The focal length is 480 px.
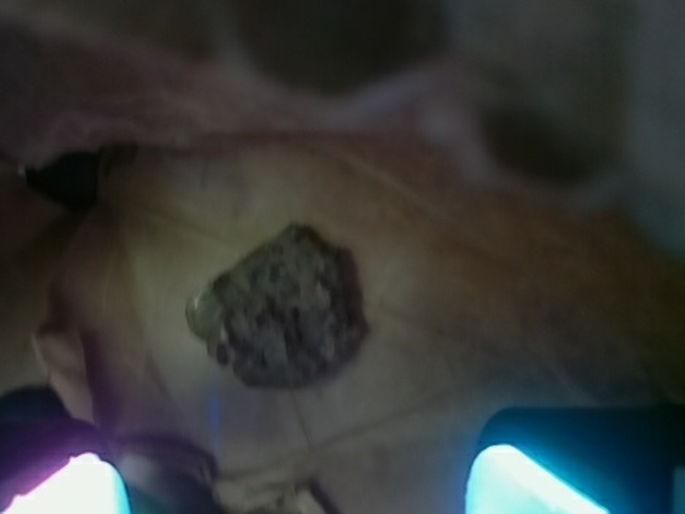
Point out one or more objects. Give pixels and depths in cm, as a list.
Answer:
- rock (282, 307): 10.0 cm

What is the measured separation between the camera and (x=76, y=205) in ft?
0.37

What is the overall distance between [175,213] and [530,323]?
0.09 meters

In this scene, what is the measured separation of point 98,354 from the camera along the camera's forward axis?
10.6cm

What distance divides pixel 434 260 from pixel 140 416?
7.9 centimetres

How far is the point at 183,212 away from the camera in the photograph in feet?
0.38

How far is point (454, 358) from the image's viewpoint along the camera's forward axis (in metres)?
0.12

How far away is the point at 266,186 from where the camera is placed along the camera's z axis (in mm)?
115

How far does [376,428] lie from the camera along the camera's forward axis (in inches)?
4.52

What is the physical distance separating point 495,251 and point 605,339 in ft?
0.11

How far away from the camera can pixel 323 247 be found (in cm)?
10.6

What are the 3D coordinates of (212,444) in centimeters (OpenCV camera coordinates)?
(-3.0, 4.4, 10.9)

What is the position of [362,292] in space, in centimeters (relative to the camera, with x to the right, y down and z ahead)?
(0.5, 0.8, 11.7)

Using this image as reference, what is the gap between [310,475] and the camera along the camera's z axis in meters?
0.11

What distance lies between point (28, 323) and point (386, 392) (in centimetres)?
9.0
